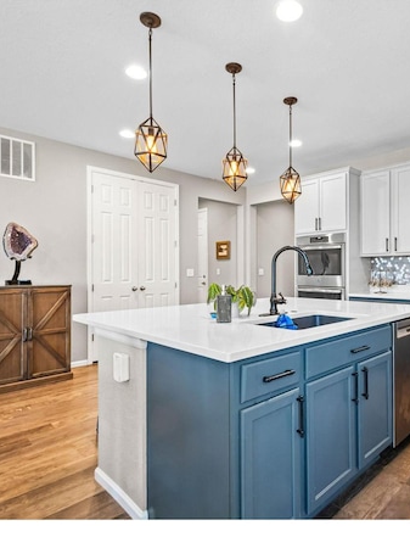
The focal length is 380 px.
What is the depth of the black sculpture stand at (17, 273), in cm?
381.2
